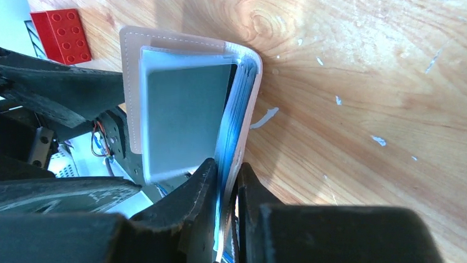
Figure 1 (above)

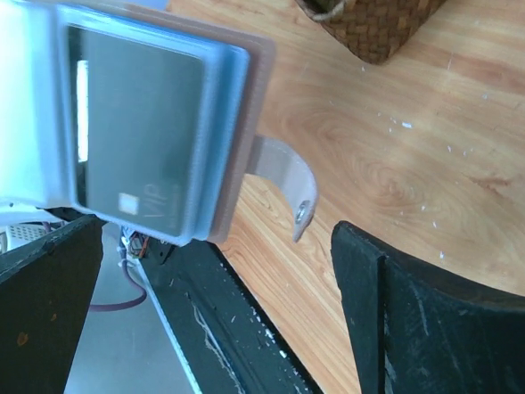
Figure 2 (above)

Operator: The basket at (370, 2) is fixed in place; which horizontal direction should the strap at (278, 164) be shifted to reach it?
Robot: Right.
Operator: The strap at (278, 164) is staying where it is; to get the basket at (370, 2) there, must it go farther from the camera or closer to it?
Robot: Closer.
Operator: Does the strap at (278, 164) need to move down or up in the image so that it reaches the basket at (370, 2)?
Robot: Up.
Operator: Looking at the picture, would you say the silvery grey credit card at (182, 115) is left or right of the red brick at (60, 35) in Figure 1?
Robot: Right.
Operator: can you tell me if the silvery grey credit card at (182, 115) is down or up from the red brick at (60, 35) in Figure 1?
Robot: Down.
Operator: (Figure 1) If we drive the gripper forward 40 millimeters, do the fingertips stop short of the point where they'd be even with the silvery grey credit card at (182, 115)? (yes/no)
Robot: No.
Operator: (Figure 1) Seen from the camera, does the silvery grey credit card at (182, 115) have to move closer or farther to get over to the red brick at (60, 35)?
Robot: Farther.
